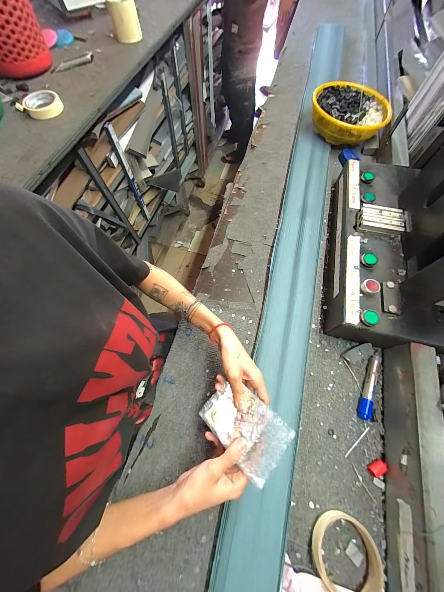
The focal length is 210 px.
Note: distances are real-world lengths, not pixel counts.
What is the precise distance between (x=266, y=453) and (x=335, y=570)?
0.698ft

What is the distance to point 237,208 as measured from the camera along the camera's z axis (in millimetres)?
580

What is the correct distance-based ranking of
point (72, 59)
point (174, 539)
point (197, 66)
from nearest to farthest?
point (174, 539) < point (72, 59) < point (197, 66)

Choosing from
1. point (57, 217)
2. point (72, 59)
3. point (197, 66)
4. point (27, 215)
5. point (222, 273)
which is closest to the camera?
point (27, 215)

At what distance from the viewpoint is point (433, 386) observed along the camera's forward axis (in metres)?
0.342

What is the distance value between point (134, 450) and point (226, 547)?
0.194m

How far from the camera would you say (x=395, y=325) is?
373 millimetres

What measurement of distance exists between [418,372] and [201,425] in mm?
376

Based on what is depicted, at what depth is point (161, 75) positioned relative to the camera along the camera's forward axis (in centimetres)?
87.6

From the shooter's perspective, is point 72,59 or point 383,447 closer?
point 383,447

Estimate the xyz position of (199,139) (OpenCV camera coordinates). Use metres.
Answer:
(-0.148, -1.091, 1.402)

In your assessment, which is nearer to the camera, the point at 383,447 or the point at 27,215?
the point at 27,215

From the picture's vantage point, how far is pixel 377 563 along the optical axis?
0.319 metres

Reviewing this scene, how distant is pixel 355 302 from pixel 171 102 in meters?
1.247

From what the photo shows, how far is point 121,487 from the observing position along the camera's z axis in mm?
370

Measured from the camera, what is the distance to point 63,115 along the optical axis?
0.568 metres

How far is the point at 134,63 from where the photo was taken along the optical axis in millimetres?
706

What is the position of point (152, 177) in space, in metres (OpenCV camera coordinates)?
(-0.330, -0.572, 0.986)

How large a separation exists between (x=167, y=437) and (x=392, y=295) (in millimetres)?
478

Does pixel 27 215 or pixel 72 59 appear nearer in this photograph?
pixel 27 215

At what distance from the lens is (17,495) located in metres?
0.168

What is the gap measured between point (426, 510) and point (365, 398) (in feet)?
0.454

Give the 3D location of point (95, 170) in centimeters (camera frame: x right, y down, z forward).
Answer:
(-42.5, -42.9, 69.8)
